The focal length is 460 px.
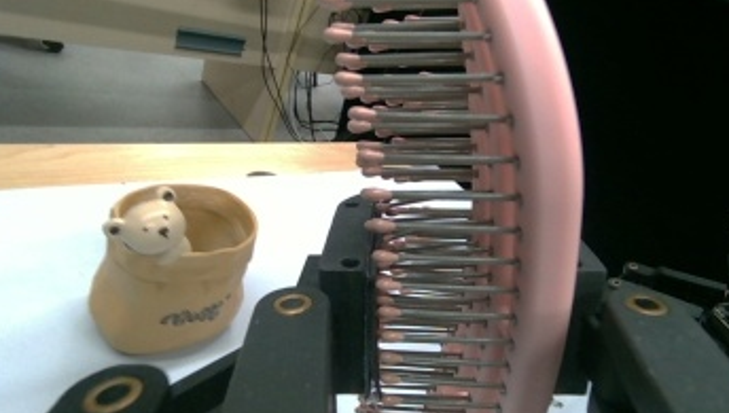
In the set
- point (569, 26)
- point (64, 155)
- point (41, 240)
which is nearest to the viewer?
point (41, 240)

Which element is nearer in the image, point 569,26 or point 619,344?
point 619,344

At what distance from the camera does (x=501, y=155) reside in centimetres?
7.3

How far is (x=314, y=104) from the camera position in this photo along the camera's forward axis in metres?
1.98

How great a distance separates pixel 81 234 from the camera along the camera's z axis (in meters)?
0.34

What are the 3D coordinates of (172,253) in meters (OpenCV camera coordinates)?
(-0.095, 0.023, 0.236)

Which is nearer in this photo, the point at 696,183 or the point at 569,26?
the point at 696,183

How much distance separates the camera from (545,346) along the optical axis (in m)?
0.07

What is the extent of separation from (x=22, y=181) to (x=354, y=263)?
40.7cm

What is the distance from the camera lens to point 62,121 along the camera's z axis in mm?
1492

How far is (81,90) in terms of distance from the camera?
168.1 centimetres

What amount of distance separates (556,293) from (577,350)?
1.6cm

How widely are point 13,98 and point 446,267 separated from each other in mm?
1840

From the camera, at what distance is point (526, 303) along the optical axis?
0.234ft

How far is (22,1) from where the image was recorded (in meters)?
1.14

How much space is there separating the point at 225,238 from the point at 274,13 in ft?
4.48

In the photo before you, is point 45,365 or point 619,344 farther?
point 45,365

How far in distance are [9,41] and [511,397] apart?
7.447 feet

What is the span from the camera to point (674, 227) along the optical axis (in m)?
1.00

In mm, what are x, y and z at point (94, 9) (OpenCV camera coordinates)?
(-702, -514, 1235)

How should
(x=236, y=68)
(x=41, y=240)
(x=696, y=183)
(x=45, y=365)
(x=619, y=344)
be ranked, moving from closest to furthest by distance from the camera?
(x=619, y=344), (x=45, y=365), (x=41, y=240), (x=696, y=183), (x=236, y=68)

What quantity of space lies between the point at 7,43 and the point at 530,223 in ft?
7.36

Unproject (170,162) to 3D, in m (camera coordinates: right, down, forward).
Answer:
(-0.194, -0.045, 0.473)
